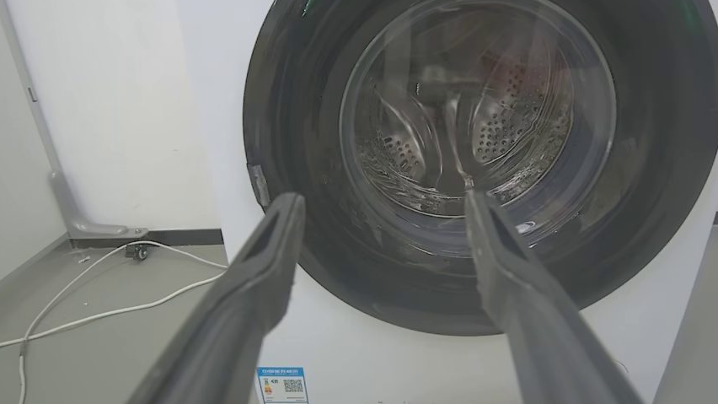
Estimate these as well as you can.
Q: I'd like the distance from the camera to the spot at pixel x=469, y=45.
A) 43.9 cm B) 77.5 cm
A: A) 43.9 cm
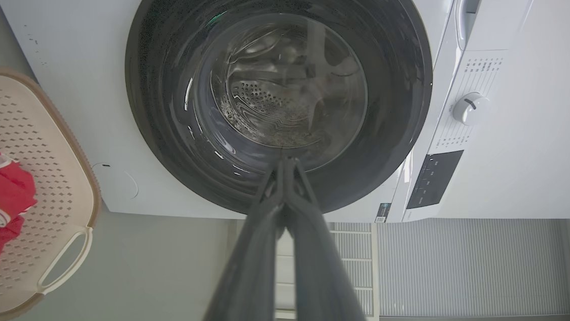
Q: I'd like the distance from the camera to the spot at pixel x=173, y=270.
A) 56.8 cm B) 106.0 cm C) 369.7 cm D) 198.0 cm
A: B) 106.0 cm
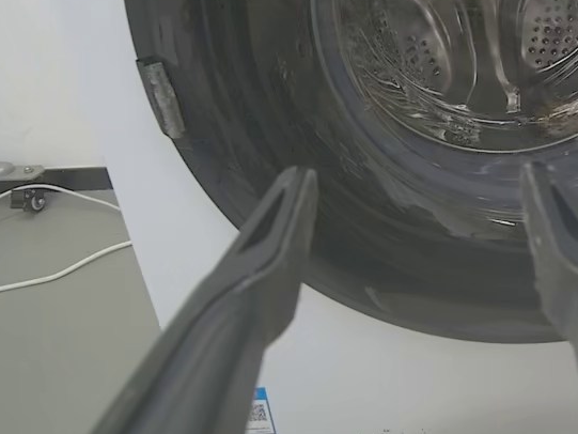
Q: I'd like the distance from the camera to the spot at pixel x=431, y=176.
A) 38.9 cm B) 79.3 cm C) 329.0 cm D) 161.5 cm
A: A) 38.9 cm
